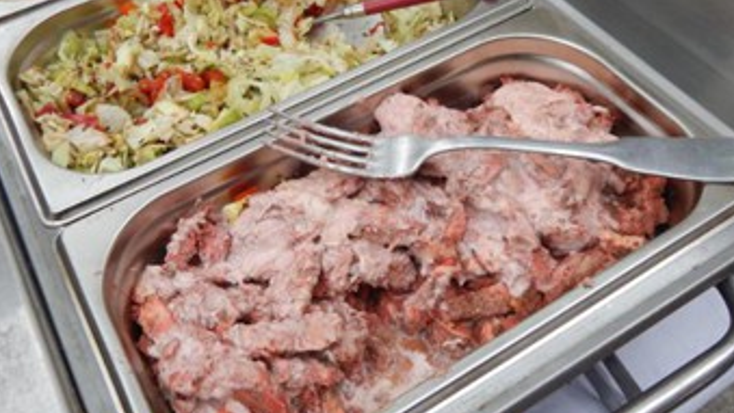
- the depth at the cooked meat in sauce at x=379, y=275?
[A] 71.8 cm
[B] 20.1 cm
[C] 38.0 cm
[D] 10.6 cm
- [C]
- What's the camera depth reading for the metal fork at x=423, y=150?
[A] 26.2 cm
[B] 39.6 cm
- [B]
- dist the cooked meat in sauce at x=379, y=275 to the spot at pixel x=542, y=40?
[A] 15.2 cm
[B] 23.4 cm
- [A]
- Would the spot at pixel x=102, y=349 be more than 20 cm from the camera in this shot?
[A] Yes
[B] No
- [A]
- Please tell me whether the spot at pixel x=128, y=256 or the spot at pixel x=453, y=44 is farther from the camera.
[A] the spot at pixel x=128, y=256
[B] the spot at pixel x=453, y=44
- [B]
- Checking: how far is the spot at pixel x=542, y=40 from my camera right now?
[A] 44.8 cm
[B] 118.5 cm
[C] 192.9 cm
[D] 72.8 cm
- [A]
